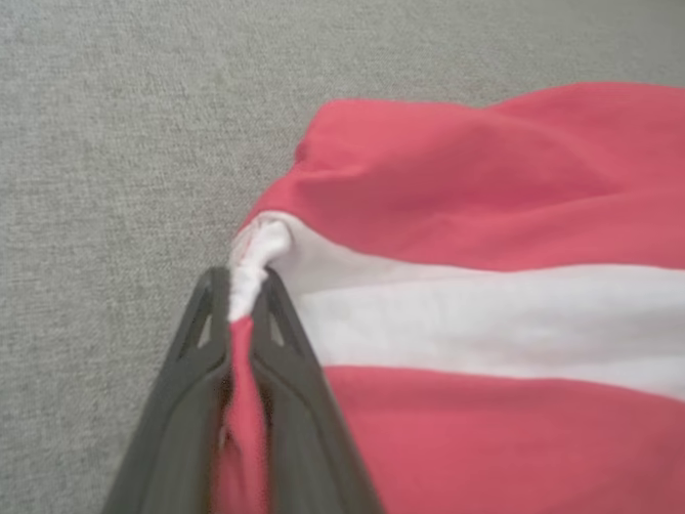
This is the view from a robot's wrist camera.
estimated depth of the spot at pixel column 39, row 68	14.0 cm
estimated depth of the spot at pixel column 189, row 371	7.3 cm
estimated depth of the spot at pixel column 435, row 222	13.5 cm
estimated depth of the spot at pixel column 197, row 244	13.2 cm
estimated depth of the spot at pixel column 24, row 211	11.5 cm
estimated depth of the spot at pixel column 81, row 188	12.5 cm
